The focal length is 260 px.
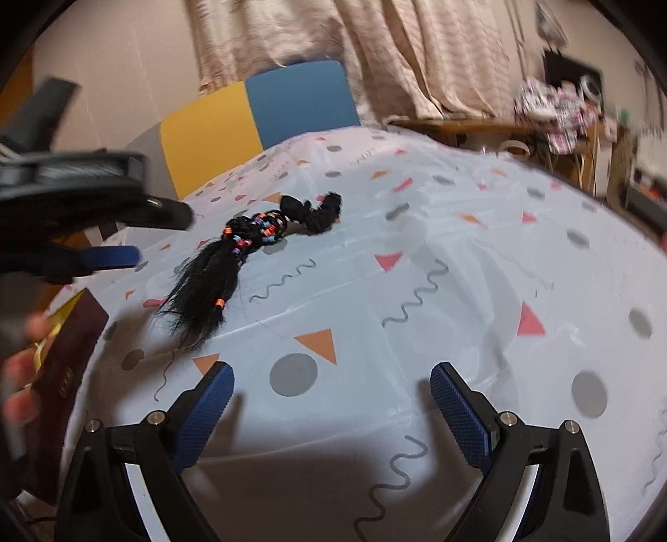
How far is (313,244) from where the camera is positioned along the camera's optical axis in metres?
0.259

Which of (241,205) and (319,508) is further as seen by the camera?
(241,205)

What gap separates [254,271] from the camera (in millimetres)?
248

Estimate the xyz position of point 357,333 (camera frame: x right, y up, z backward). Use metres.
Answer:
(0.017, -0.027, -0.161)

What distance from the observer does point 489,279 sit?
0.533 ft

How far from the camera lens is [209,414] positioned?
0.282ft

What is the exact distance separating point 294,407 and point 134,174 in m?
0.141

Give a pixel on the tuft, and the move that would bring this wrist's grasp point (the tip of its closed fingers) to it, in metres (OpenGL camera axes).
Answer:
(204, 284), offset (-0.118, 0.043, -0.087)

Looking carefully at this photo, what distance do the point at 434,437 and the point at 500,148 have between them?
3.449ft

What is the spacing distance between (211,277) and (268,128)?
31.31 inches

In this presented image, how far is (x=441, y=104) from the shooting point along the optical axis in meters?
0.792

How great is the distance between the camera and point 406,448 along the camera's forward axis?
0.320 ft

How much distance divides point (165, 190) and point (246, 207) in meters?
0.690

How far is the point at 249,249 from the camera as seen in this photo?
0.900 feet

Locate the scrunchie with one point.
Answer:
[313, 213]

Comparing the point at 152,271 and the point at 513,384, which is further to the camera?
the point at 152,271

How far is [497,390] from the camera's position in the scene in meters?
0.105

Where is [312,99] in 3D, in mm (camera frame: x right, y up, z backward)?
(-70, 697, -740)

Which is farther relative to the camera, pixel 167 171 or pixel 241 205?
pixel 167 171
